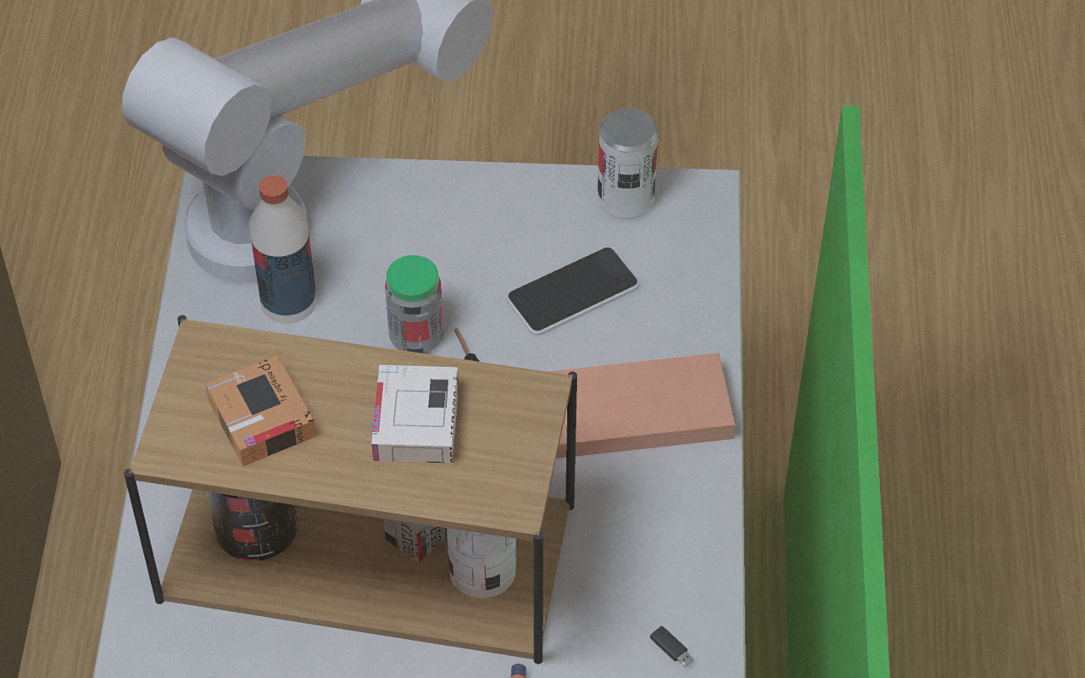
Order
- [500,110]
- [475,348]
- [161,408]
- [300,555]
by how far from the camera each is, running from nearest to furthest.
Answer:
[161,408] < [300,555] < [475,348] < [500,110]

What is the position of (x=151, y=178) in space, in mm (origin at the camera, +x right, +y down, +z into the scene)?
(-607, -249, 3659)

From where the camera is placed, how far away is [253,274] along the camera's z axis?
2646 mm

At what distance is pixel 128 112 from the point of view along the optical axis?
97.02 inches

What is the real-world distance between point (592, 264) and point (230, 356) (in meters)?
0.519

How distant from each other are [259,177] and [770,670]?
1.048m

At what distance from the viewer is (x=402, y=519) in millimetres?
2202

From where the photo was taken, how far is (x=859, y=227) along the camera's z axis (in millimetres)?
2574

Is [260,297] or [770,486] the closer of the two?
[260,297]

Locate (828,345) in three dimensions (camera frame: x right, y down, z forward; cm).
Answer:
(33.3, 0.7, 274.2)

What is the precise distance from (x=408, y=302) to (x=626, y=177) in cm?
30.8

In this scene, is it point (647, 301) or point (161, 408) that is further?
point (647, 301)

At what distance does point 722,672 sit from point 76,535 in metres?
1.225

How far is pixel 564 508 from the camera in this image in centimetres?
246.0

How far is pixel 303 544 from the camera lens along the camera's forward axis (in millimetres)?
2433

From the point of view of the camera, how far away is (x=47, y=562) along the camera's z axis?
323.3cm

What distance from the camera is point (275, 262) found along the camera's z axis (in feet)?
8.325

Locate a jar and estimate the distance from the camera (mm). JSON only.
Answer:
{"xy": [414, 304], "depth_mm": 2524}
